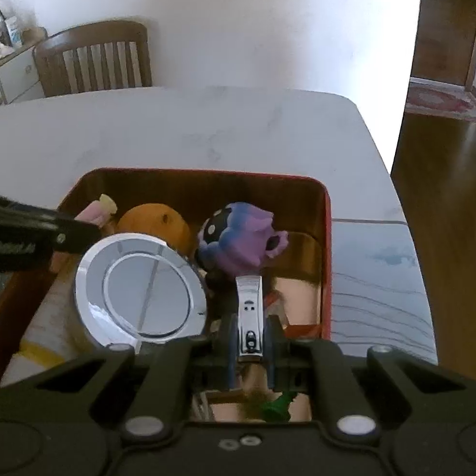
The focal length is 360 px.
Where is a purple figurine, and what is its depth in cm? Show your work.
Position in the image: (236, 241)
Opposite edges: (207, 270), (270, 212)
Apparent size = √((270 - 207)² + (270 - 212)²) = 86 px
Physical size ≈ 5.4 cm
Distance = focal length × physical size / apparent size = 360 × 5.4 / 86 = 22.6 cm
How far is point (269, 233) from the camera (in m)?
0.226
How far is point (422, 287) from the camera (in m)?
0.247
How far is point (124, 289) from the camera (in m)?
0.169
